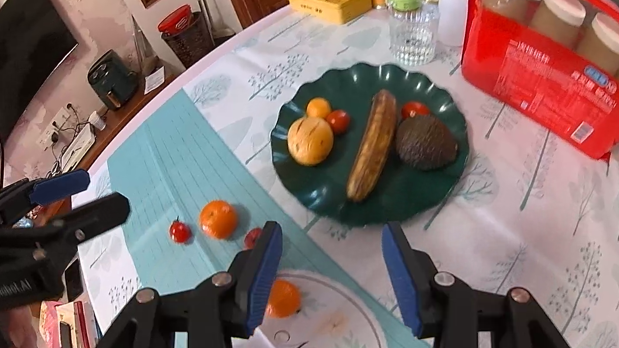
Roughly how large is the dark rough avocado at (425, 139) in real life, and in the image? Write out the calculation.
Physical span ≈ 5.9 cm
Edge pixels: (421, 114), (430, 169)
Span in the image = √((430 - 421)² + (169 - 114)²) = 56 px
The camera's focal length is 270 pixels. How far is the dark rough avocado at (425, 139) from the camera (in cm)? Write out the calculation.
Depth = focal length × physical span / span in the image = 270 × 5.9 / 56 = 28.4 cm
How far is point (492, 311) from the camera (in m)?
0.063
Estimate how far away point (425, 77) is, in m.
0.344
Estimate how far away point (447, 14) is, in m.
0.375
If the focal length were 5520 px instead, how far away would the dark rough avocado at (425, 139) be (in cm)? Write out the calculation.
Depth = focal length × physical span / span in the image = 5520 × 5.9 / 56 = 581.6 cm
